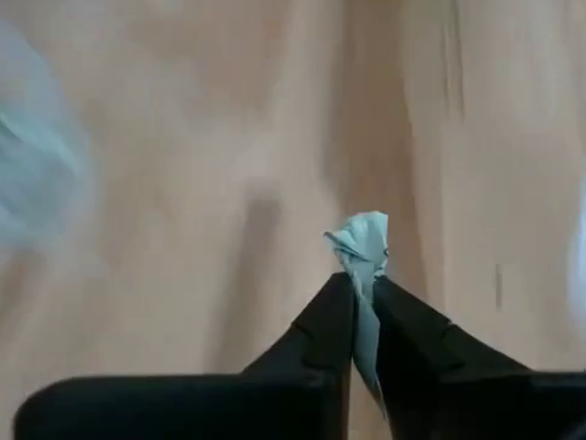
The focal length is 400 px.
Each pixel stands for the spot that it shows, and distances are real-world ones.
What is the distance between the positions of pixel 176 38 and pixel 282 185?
13.3 centimetres

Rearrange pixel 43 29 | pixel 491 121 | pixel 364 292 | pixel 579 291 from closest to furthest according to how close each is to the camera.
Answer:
1. pixel 364 292
2. pixel 579 291
3. pixel 491 121
4. pixel 43 29

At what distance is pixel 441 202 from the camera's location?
16.8cm

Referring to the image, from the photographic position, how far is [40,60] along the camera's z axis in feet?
0.854

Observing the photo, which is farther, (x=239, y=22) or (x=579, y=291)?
(x=239, y=22)

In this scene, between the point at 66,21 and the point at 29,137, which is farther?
the point at 66,21

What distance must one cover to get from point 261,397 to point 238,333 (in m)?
0.126

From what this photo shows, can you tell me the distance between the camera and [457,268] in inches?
6.03

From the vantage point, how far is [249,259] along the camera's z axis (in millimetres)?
171

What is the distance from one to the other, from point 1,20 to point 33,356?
0.806 ft

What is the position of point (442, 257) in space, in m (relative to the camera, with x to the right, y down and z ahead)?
(0.061, 0.015, 0.156)

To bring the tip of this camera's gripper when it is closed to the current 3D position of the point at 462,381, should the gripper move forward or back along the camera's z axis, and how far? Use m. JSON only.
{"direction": "back", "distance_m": 0.059}

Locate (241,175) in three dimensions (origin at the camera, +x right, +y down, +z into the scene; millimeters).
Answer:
(-24, -21, 192)

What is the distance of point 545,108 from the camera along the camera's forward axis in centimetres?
18.1

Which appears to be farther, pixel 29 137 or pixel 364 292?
pixel 29 137

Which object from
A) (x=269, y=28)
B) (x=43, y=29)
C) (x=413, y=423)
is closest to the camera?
(x=413, y=423)

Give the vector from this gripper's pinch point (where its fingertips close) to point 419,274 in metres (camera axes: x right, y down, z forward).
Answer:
(0.031, 0.003, 0.047)

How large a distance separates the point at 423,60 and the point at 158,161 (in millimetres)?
149

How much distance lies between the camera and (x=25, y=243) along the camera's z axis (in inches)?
7.66

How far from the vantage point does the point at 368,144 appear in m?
0.189

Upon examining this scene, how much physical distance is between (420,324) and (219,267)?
0.114 meters

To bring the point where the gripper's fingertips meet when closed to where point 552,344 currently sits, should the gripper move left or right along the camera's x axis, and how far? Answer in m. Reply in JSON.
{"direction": "right", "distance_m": 0.074}

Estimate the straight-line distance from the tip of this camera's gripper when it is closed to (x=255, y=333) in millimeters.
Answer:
64

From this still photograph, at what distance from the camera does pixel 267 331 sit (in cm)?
15.5

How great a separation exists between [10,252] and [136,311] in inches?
2.92

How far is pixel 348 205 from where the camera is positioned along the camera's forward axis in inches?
6.88

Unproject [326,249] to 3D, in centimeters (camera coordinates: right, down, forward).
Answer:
(1.5, 1.3, 16.7)
